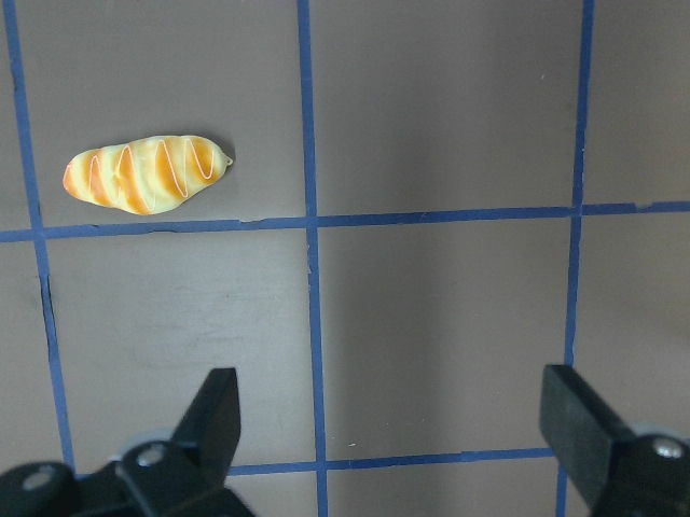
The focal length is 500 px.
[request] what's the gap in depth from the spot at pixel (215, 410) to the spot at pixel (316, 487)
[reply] 37.9 centimeters.
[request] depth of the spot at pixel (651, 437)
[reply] 10.5 centimeters.
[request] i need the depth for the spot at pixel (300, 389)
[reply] 47.9 centimeters.
